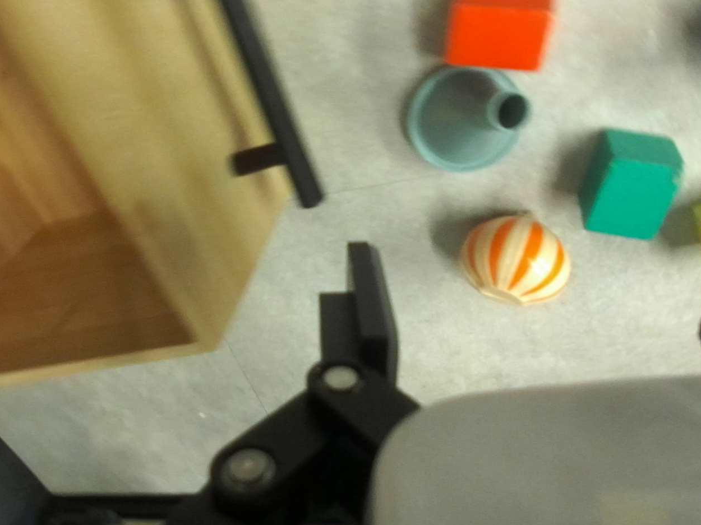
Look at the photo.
I'm about to grab the striped toy. How wide is it? Answer in inches. Leave out the unit.
2.0
How far does the camera sit from the striped toy? Answer in inches. Leave out the unit.
11.4
